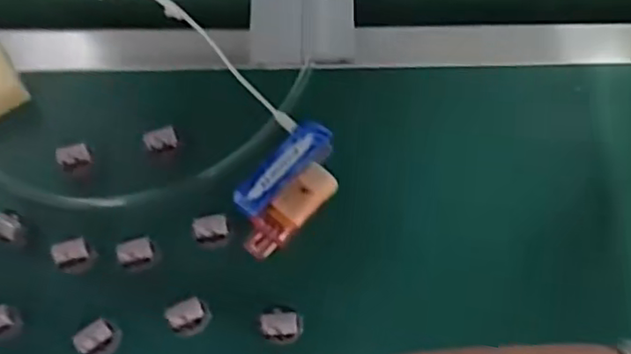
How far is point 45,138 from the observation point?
0.46 metres

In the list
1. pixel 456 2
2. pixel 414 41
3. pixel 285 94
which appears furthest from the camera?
pixel 456 2

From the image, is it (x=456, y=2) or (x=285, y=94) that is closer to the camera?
(x=285, y=94)

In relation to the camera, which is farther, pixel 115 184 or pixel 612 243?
pixel 115 184

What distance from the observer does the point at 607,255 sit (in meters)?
0.43

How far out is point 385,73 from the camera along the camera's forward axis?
51.2 cm

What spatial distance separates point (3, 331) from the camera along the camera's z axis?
0.40 m

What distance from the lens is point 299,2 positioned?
1.646 ft

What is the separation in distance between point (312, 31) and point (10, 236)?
258mm

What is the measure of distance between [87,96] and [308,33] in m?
0.17

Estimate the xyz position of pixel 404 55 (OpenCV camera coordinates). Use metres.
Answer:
(0.072, -0.098, 0.515)

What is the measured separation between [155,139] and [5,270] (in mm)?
132

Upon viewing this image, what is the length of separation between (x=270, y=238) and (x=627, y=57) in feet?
1.11

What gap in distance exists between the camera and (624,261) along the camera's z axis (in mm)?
422

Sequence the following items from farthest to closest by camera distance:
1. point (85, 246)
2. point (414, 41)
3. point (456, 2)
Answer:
point (456, 2), point (414, 41), point (85, 246)

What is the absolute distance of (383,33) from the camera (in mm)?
505

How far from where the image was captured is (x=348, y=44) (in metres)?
0.49

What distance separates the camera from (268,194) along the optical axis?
1.386 ft

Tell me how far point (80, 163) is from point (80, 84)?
0.07 m

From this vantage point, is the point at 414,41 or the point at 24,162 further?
the point at 414,41

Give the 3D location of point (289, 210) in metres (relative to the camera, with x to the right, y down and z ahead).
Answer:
(-0.017, 0.022, 0.419)

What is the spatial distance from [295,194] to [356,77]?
126 millimetres

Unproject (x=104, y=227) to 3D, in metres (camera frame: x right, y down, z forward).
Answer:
(-0.139, 0.033, 0.424)
